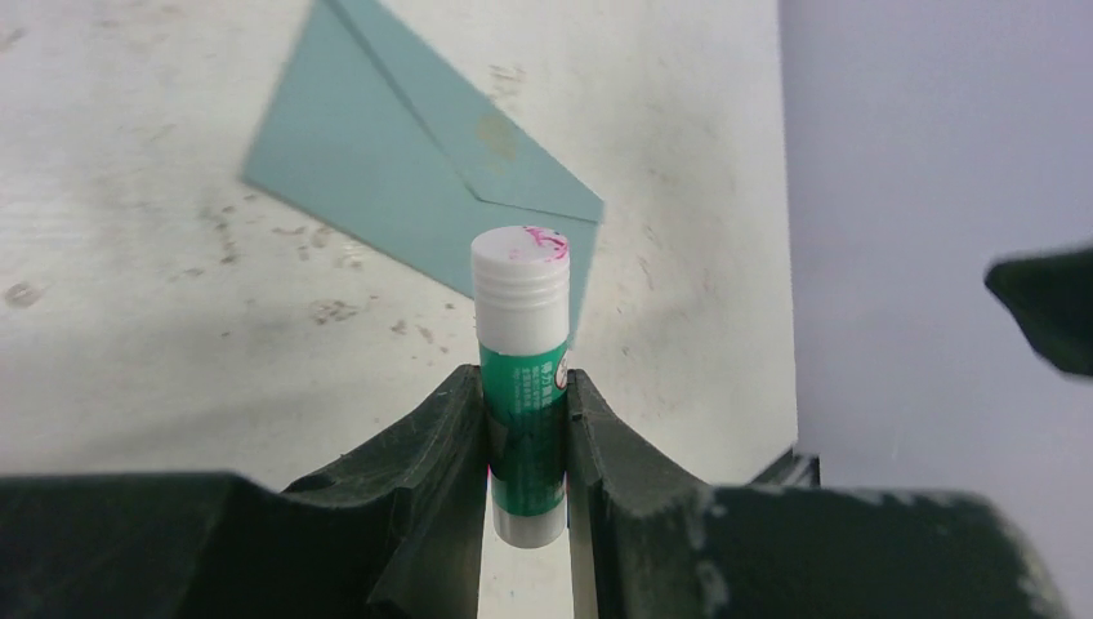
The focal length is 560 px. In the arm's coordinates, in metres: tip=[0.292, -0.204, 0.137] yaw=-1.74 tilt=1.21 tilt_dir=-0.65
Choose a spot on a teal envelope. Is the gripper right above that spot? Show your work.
Teal envelope: pixel (388, 148)
Where the gripper would land: (295, 372)
Error right in the picture ≈ 0.038 m
Error up in the picture ≈ 0.106 m
Picture right, in the arm's axes = (cos(yaw), sin(yaw)) = (cos(-1.74), sin(-1.74)) = (-0.168, -0.986)
Picture up, in the arm's axes = (-sin(yaw), cos(yaw)) = (0.986, -0.168)
Move = error right · picture right + error up · picture up = 0.038 · (-0.168, -0.986) + 0.106 · (0.986, -0.168) = (0.098, -0.055) m
Goal = tip + move = (0.292, -0.204) + (0.098, -0.055) = (0.390, -0.259) m
Distance to move = √(0.098² + (-0.055)²) = 0.112 m
Lined up (within 0.02 m)? 0.112 ≥ 0.02, so no
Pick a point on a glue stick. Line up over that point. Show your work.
Glue stick: pixel (521, 252)
Where the gripper would land: (295, 372)
Error right in the picture ≈ -0.032 m (measured in the arm's xy plane; from this camera angle, the point appears right of the landing spot)
Error up in the picture ≈ 0.026 m
Picture right, in the arm's axes = (cos(yaw), sin(yaw)) = (cos(-1.74), sin(-1.74)) = (-0.168, -0.986)
Picture up, in the arm's axes = (-sin(yaw), cos(yaw)) = (0.986, -0.168)
Move = error right · picture right + error up · picture up = -0.032 · (-0.168, -0.986) + 0.026 · (0.986, -0.168) = (0.031, 0.027) m
Goal = tip + move = (0.292, -0.204) + (0.031, 0.027) = (0.323, -0.177) m
Distance to move = √(0.031² + 0.027²) = 0.041 m
Lined up before moving (within 0.02 m)? 0.041 ≥ 0.02, so no
